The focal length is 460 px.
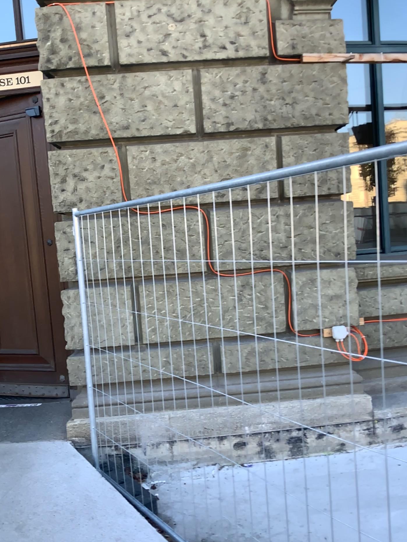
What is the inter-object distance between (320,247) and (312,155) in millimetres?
700

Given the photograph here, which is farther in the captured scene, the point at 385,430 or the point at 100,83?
the point at 385,430

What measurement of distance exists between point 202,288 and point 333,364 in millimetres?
1214

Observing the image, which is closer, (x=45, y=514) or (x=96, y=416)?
(x=45, y=514)

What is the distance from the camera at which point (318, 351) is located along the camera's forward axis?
353cm

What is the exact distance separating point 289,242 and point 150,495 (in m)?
1.96

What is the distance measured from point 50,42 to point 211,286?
2.10 meters

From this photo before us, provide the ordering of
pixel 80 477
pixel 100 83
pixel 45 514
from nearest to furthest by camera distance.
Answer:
pixel 45 514 → pixel 80 477 → pixel 100 83

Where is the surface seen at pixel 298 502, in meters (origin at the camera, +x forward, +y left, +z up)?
(2.85, -0.59, -1.42)

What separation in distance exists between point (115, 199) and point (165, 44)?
1.17 metres

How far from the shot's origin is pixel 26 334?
175 inches

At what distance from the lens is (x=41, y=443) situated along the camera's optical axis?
133 inches

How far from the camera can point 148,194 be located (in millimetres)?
3357

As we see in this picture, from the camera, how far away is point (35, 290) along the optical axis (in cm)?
434

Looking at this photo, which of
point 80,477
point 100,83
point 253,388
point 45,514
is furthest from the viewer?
point 253,388

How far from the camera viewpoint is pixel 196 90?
3.33 m

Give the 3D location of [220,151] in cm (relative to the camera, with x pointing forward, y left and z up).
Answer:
(337, -12, 88)

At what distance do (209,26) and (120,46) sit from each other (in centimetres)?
66

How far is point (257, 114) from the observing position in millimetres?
3369

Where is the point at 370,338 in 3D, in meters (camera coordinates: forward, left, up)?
(3.87, -1.40, -0.57)

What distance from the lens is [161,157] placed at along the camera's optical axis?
3.36 m

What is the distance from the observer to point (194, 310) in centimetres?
340

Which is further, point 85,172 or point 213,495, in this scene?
point 85,172
